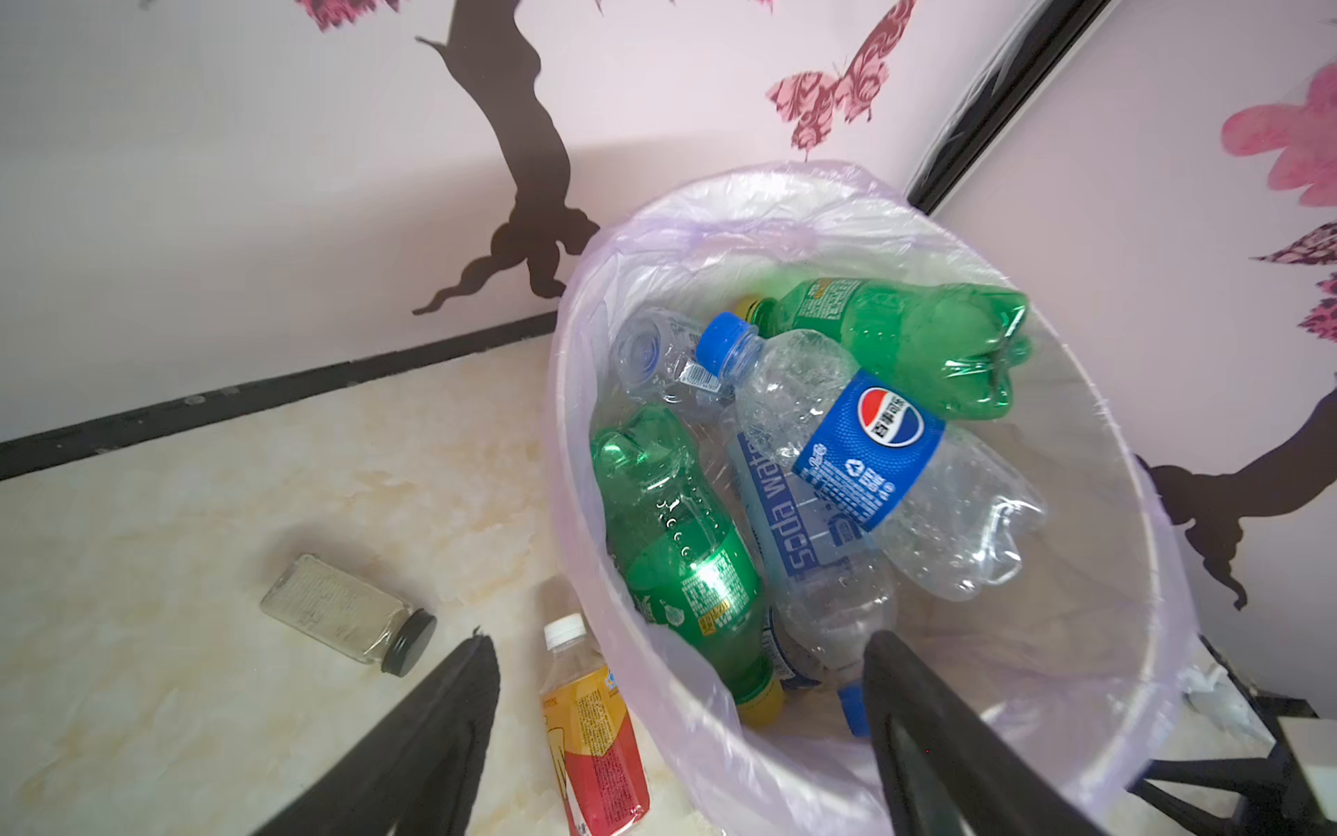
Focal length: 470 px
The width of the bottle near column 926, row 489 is 5.3 cm.
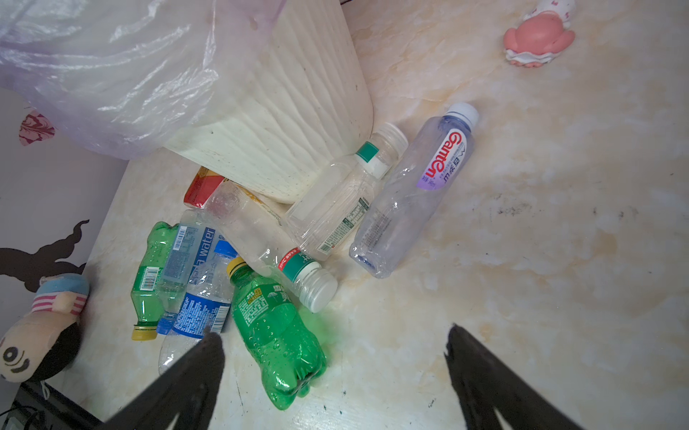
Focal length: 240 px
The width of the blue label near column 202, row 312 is 5.4 cm.
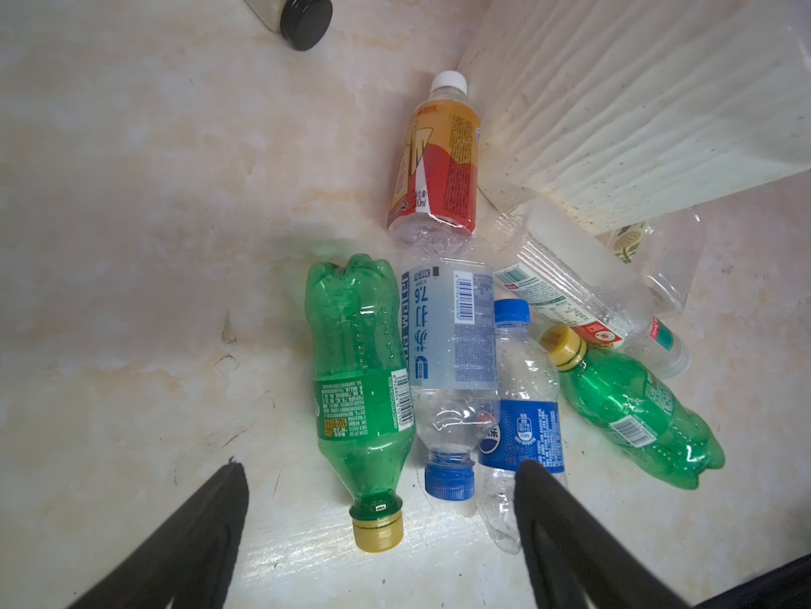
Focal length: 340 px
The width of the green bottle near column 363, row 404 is 5.4 cm.
